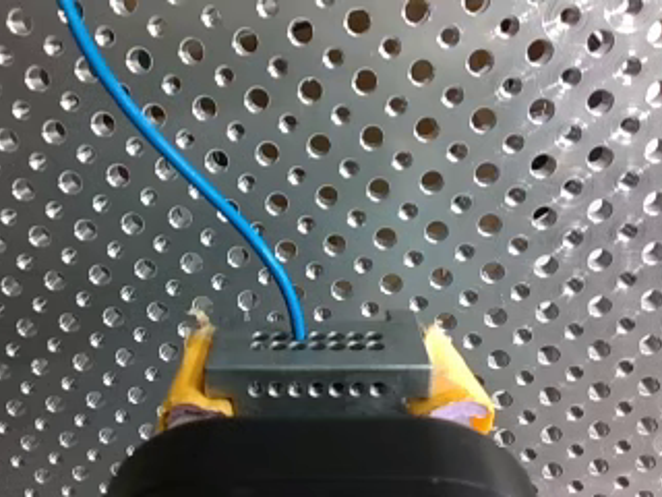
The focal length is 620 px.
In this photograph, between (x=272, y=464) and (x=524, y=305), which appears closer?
(x=272, y=464)

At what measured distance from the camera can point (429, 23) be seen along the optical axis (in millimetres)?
220

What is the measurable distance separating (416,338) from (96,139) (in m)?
0.168

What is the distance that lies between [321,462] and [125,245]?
0.636ft

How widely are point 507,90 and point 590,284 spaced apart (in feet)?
0.276

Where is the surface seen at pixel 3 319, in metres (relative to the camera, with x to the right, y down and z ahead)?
(-0.144, 0.031, 0.269)

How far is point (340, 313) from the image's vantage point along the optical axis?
10.25 inches

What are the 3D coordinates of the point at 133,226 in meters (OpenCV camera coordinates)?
(-0.081, -0.009, 0.254)

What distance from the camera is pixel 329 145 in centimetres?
23.8

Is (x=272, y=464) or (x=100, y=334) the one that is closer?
(x=272, y=464)

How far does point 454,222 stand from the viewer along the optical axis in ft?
0.802

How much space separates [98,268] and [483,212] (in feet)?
0.523

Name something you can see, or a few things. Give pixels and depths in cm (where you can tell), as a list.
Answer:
- dark grey connector [321,375]: 11.4 cm
- blue cable [195,179]

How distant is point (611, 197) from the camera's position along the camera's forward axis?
238 millimetres

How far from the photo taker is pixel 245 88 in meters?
0.230

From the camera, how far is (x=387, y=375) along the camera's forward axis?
115 mm

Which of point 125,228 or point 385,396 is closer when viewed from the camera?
point 385,396

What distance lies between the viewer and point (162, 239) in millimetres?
256
